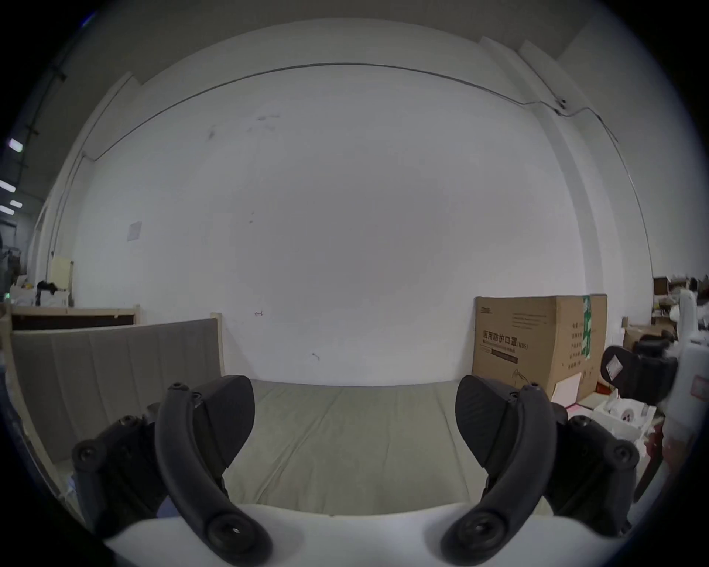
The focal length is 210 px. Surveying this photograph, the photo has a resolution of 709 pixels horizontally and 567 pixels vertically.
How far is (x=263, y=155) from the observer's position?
1.175 metres

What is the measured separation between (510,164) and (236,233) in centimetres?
203.3

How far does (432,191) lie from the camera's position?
116.3cm

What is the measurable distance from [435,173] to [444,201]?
0.678 feet

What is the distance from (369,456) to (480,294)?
1.053 m

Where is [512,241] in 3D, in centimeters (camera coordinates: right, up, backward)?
(105.8, 28.9, -113.9)

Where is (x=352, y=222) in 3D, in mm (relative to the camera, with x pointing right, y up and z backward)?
(-14, 347, -1147)

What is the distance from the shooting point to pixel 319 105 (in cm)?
120.8

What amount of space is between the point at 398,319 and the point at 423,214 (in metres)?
0.628

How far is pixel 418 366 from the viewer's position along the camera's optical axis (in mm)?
1099

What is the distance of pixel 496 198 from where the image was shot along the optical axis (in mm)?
1158

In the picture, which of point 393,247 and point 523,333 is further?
point 393,247

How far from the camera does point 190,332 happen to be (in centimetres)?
79.9

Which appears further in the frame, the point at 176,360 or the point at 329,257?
the point at 329,257

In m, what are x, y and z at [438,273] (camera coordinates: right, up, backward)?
(0.474, 0.061, -1.133)

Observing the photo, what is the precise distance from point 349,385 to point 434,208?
1151mm

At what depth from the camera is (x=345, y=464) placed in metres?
0.453

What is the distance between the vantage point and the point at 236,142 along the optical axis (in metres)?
1.183

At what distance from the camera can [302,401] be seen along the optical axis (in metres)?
0.858

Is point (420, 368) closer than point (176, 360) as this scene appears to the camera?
No

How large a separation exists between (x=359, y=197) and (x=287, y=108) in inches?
40.32
